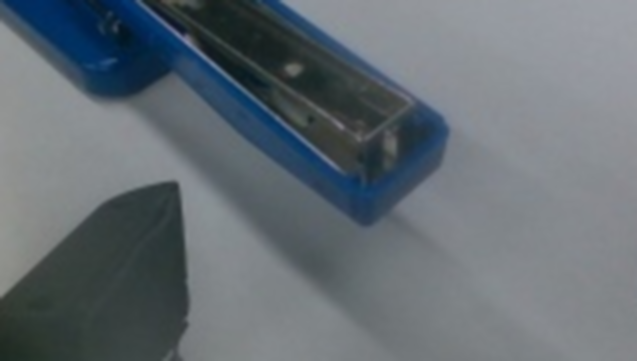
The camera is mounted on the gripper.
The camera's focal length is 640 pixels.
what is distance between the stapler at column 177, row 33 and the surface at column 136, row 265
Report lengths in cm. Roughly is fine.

About 7 cm

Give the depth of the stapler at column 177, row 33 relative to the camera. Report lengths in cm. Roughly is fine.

About 14 cm

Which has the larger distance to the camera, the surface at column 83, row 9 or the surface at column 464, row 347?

The surface at column 83, row 9

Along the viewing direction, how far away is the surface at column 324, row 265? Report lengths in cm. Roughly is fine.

About 14 cm

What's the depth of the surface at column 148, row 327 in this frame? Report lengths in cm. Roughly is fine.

About 8 cm

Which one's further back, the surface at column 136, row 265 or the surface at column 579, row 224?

The surface at column 579, row 224

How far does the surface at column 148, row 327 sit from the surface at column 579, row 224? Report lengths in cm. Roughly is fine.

About 11 cm

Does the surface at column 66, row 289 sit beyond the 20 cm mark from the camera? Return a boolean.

False

